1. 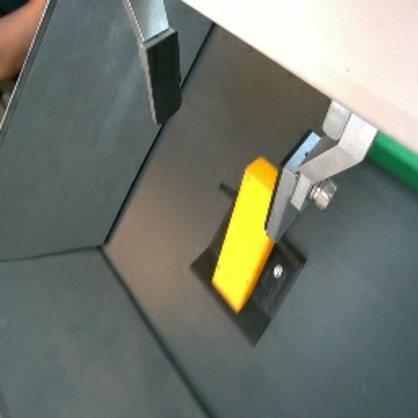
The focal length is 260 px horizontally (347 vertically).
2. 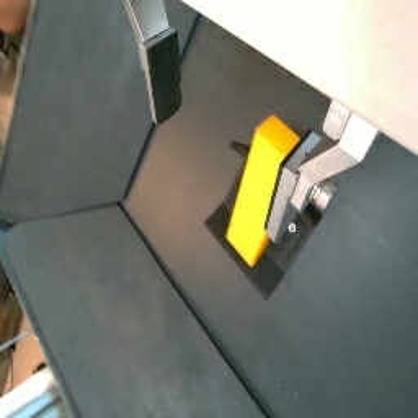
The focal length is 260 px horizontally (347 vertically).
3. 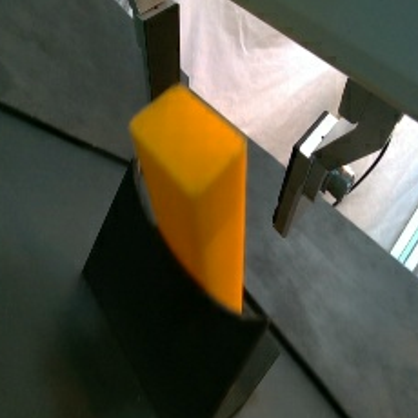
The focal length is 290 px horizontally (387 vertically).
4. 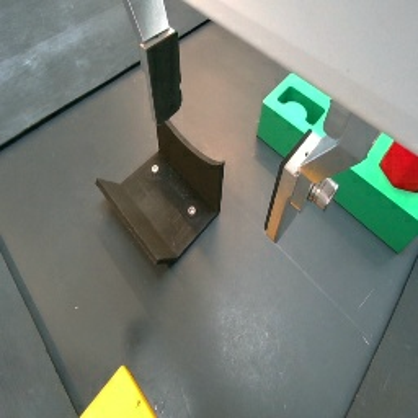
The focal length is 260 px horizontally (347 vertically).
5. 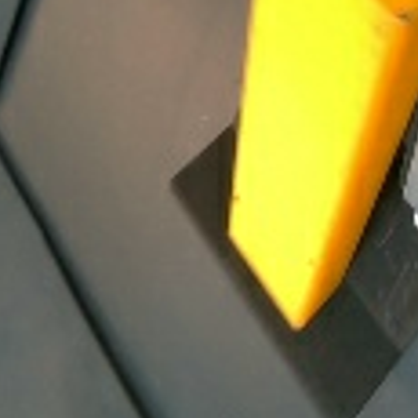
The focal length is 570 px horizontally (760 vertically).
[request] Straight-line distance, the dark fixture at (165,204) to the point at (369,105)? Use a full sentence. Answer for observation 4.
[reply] The direct distance between the dark fixture at (165,204) and the point at (369,105) works out to 29.1 cm.
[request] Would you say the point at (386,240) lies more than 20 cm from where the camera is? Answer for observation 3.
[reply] yes
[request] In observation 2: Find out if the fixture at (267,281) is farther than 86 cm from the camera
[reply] no
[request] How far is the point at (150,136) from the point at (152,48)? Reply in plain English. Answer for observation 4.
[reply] Straight-line distance, the point at (150,136) to the point at (152,48): 26.9 cm.
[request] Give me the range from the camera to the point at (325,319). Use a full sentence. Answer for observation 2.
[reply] The camera's distance to the point at (325,319) comes out to 33.6 cm.
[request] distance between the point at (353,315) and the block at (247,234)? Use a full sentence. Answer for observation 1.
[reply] The 3D distance between the point at (353,315) and the block at (247,234) comes to 16.0 cm.
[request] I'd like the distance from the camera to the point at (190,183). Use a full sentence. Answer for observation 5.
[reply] Judging by eye, the point at (190,183) is 28.4 cm from the camera.
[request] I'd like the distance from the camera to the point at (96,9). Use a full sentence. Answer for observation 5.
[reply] Looking through the camera, the point at (96,9) is about 35.5 cm away.
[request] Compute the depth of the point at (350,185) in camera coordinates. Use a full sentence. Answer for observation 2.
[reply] The distance from the camera to the point at (350,185) is 31.2 cm.
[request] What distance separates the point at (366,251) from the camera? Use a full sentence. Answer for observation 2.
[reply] The point at (366,251) lies at roughly 30.8 cm from the camera.
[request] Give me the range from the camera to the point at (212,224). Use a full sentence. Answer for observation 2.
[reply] The point at (212,224) appears at a camera distance of 37.4 cm.
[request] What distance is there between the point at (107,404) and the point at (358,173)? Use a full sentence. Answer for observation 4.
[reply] The point at (107,404) and the point at (358,173) sit about 33.1 cm from each other.
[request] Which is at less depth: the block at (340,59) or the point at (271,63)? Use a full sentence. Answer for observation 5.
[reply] Of the block at (340,59) and the point at (271,63), the one in front from the camera's view is the block at (340,59).
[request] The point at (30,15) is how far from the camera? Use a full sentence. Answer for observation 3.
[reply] From where the picture was taken, the point at (30,15) is about 33.7 cm away.
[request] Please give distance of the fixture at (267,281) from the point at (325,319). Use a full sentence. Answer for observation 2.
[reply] Taking depth into account, the fixture at (267,281) and the point at (325,319) are 8.5 cm apart.
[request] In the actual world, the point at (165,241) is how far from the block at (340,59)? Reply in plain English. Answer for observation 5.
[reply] Straight-line distance, the point at (165,241) to the block at (340,59): 20.9 cm.
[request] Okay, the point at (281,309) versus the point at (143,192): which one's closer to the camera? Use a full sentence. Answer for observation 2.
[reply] Depth-wise, of the point at (281,309) and the point at (143,192), the nearer is the point at (281,309).
